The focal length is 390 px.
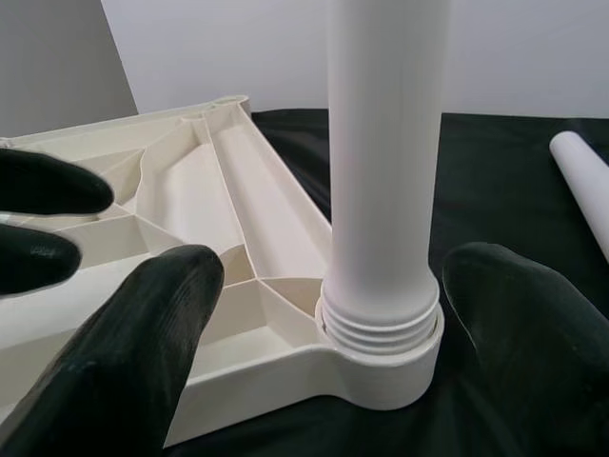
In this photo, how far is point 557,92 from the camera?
408 millimetres

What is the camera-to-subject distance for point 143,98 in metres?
0.710

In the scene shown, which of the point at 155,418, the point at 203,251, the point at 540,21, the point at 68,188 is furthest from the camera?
the point at 540,21

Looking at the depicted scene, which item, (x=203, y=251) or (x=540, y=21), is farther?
(x=540, y=21)

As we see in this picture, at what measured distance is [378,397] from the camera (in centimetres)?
15.4

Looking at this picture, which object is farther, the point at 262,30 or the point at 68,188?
the point at 262,30

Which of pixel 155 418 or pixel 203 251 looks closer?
pixel 155 418

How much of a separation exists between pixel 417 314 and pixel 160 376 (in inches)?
4.05

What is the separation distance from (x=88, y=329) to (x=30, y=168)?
0.146 meters

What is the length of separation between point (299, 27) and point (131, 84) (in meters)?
0.370

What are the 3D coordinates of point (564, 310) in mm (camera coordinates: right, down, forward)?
(44, 15, 64)

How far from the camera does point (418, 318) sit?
0.471 feet

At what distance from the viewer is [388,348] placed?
0.145 meters

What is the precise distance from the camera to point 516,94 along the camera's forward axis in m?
0.425

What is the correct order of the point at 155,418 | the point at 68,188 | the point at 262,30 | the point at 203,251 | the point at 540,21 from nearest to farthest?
the point at 155,418, the point at 203,251, the point at 68,188, the point at 540,21, the point at 262,30

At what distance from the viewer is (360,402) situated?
159 mm

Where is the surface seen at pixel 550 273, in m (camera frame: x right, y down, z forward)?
(0.047, 0.010, 0.073)

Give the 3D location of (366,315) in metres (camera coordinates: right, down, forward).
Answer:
(0.024, 0.035, 0.144)

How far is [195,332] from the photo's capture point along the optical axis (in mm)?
83

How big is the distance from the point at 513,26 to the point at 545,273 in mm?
432

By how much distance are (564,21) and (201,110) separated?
43.8 centimetres

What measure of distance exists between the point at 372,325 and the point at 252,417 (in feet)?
0.220

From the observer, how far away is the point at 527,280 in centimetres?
7.2
